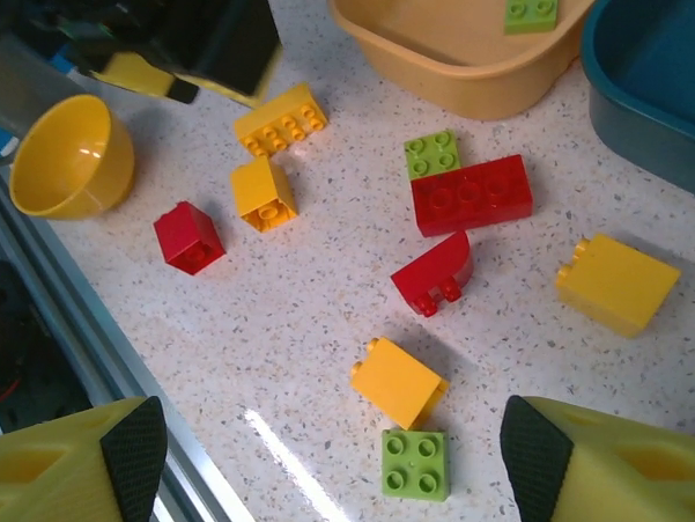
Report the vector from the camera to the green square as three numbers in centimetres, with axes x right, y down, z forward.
[4.5, 10.6, 22.6]

